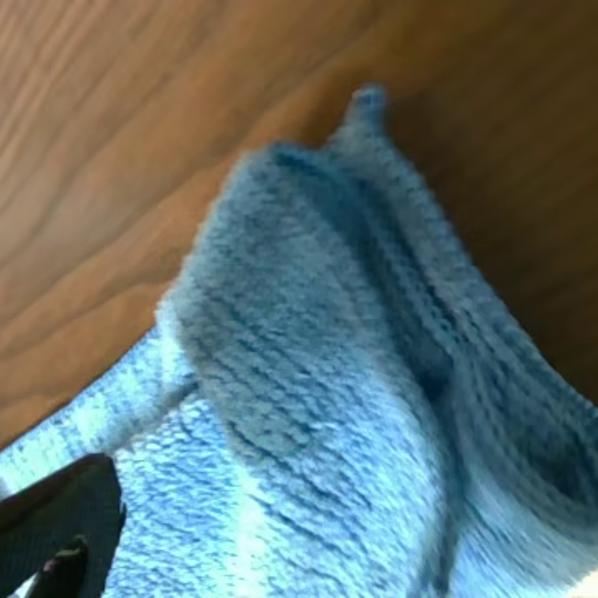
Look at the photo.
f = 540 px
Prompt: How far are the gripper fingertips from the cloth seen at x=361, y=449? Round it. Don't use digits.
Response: one centimetre

